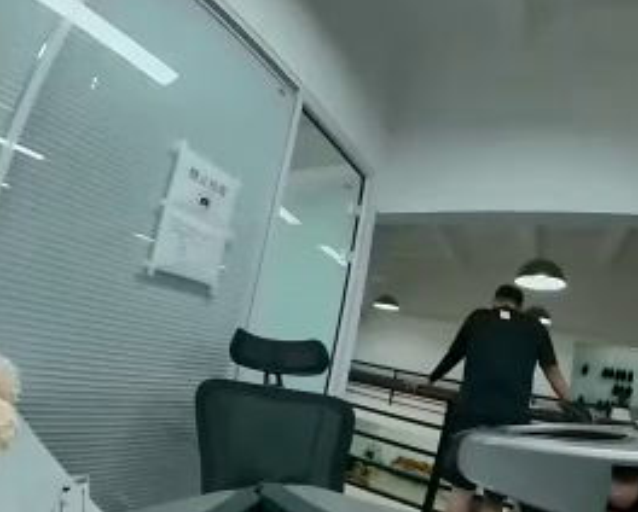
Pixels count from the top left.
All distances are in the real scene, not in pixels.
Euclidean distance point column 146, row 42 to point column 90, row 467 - 1485 mm.
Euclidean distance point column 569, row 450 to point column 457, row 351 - 2150 mm.
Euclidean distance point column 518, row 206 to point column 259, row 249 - 1639 mm.
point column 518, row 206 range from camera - 2199 mm.
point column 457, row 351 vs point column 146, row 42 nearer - Point column 146, row 42.
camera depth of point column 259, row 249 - 1628 mm.
